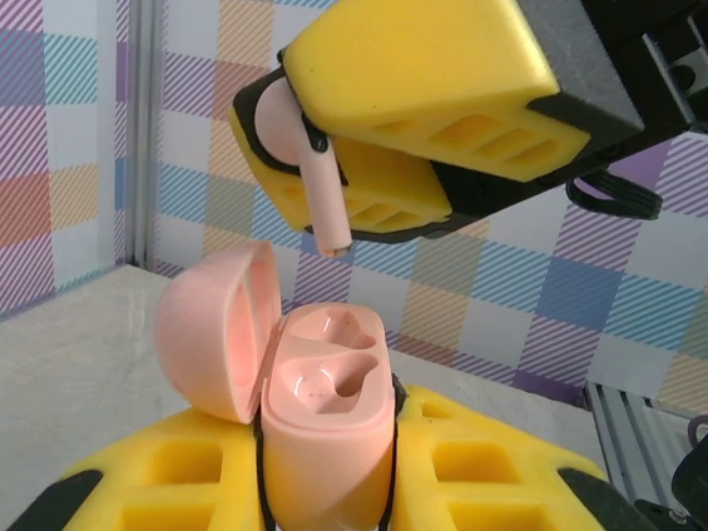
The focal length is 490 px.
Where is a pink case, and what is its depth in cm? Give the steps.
Location: (318, 418)
Edge pixels: (206, 260), (386, 496)
Apparent size = √((386 - 206)² + (496 - 260)²) = 297 px
True size ≈ 4.4 cm
Distance from the camera = focal length · true size / apparent size = 490 · 4.4 / 297 = 7.3 cm
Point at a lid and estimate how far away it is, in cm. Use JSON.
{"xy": [219, 331], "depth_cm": 6.5}
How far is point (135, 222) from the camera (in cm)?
83.9
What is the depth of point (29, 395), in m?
0.495
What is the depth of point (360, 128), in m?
0.077
